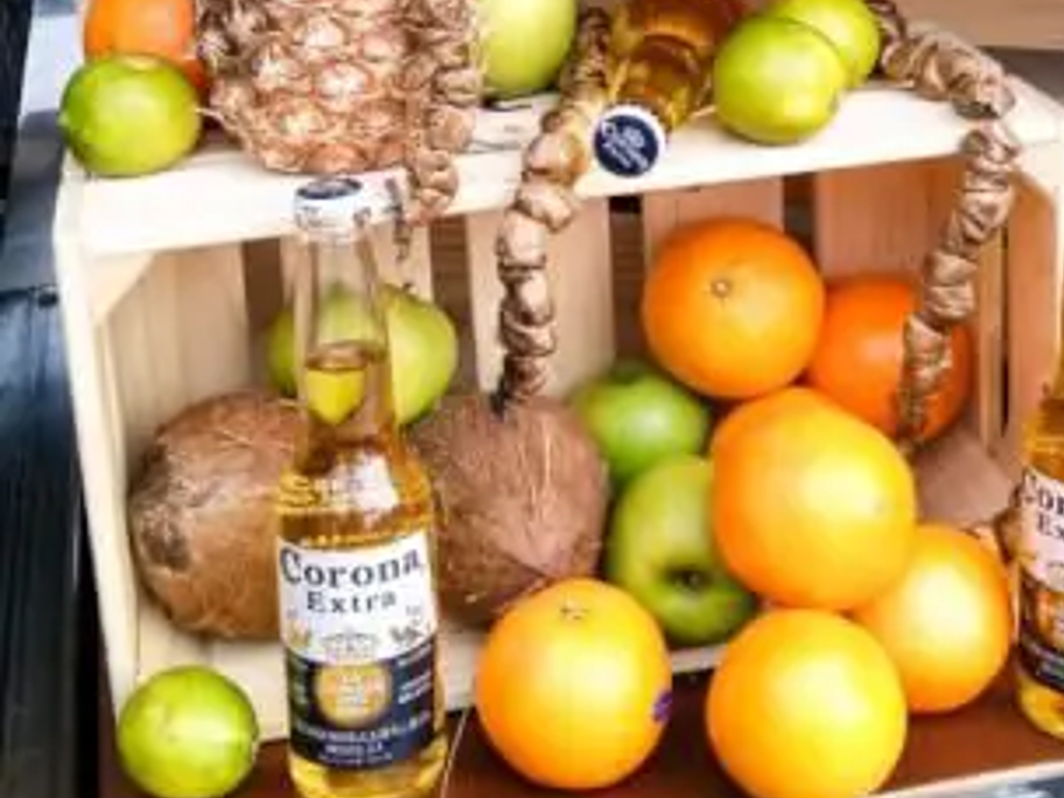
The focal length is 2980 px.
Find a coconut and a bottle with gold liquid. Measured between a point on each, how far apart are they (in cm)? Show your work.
Coconut: pixel (215, 516), depth ~ 122.4 cm
Bottle with gold liquid: pixel (355, 537), depth ~ 114.4 cm
Gap in the image plane ~ 6.5 cm
Depth gap = 122.4 - 114.4 = 8.0 cm
Distance = sqrt(gap in the image plane**2 + depth gap**2) = sqrt(6.5**2 + 8.0**2) = 10.3 cm
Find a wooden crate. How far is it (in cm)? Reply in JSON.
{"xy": [225, 285], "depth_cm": 135.2}
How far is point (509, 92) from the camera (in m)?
1.277
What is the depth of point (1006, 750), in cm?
118.9
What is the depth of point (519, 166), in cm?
121.0
